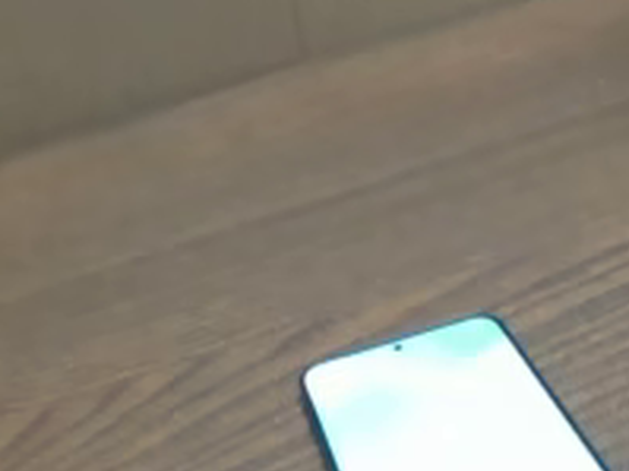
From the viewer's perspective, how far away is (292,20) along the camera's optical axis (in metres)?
0.625

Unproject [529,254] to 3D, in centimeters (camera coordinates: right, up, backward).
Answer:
(8.3, -0.7, -42.3)

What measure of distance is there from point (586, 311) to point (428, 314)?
0.057 m

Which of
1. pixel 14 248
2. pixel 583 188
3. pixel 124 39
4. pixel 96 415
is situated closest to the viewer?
pixel 96 415

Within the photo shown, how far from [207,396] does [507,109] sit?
238 mm

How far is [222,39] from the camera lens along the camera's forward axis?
0.618 m

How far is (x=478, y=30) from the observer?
2.044 ft

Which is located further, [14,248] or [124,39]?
[124,39]

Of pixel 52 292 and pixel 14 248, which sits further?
pixel 14 248

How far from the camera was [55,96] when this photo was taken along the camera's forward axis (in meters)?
0.606

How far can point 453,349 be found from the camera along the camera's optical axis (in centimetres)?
36.8

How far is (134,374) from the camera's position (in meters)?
0.402

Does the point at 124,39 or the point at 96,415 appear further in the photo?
the point at 124,39

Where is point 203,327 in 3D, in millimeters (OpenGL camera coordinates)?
(-46, -37, -419)

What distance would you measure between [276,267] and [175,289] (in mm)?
45

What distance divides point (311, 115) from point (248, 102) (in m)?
0.048

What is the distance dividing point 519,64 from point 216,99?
0.173 m

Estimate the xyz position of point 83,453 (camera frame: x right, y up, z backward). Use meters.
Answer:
(-0.084, -0.079, -0.367)

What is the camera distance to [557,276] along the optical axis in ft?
1.340

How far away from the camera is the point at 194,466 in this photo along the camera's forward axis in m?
0.354

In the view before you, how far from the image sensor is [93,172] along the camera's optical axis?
0.564 meters

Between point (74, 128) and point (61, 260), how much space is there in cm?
15.7

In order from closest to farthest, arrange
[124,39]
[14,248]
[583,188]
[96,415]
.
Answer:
[96,415], [583,188], [14,248], [124,39]
